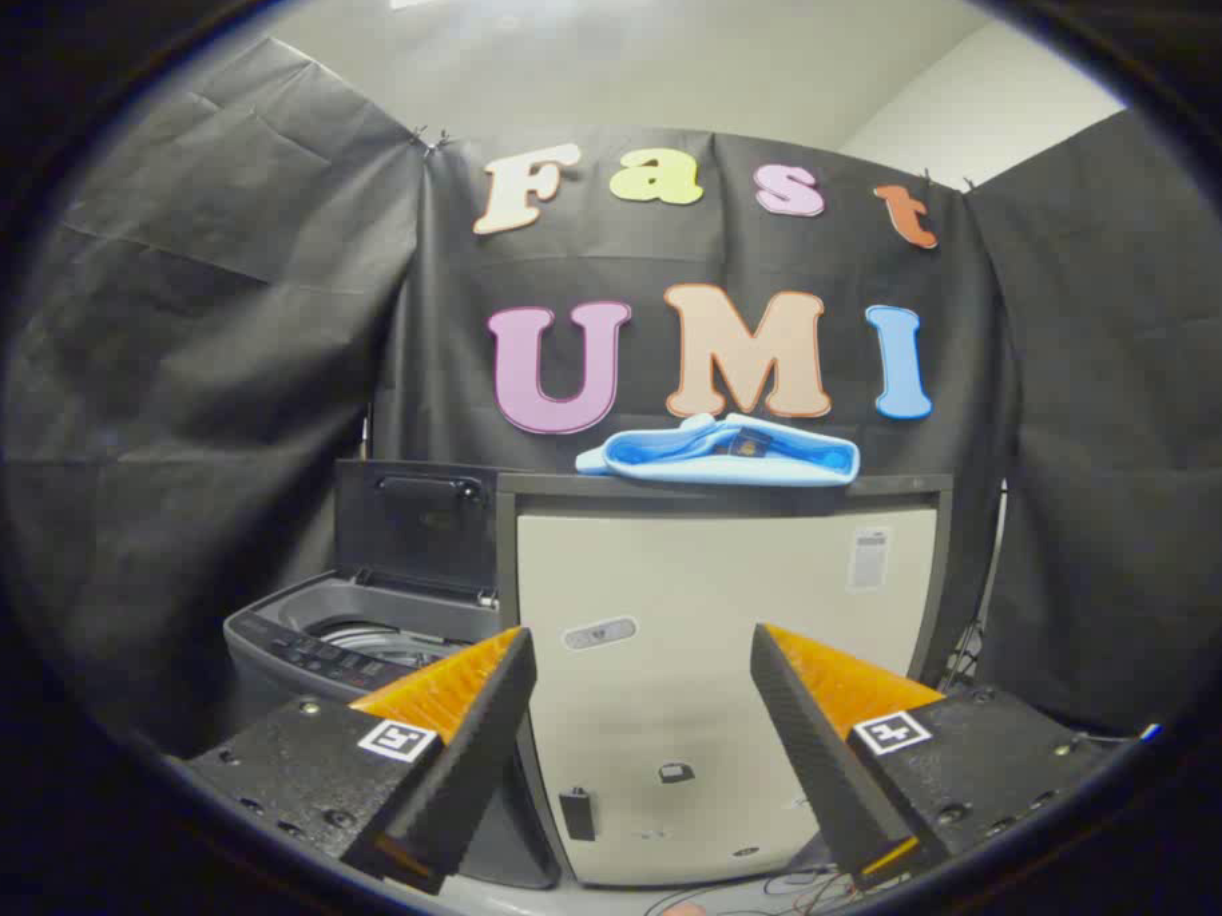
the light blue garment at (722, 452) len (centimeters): 19.0
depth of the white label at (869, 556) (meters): 0.332
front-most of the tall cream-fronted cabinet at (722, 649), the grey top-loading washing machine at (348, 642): tall cream-fronted cabinet
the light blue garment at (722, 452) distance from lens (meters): 0.327
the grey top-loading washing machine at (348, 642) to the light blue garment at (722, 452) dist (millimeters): 668
